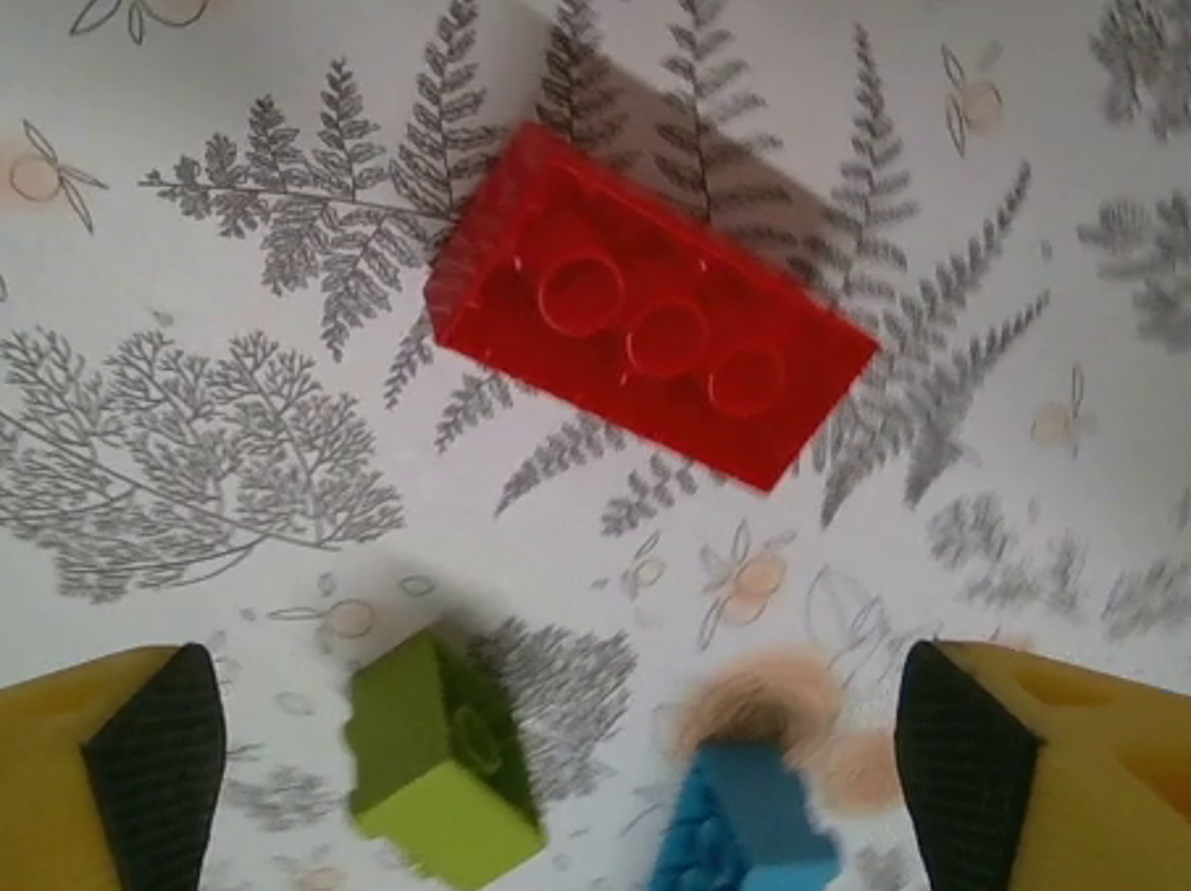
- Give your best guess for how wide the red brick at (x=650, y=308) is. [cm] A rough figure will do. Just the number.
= 3
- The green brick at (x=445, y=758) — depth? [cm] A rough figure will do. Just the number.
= 17
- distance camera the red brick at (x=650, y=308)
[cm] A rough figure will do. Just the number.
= 15
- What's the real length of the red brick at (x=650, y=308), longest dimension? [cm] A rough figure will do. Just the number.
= 7
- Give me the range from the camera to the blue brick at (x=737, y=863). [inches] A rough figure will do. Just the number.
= 8
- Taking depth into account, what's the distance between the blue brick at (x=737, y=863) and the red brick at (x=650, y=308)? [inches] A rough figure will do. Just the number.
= 5
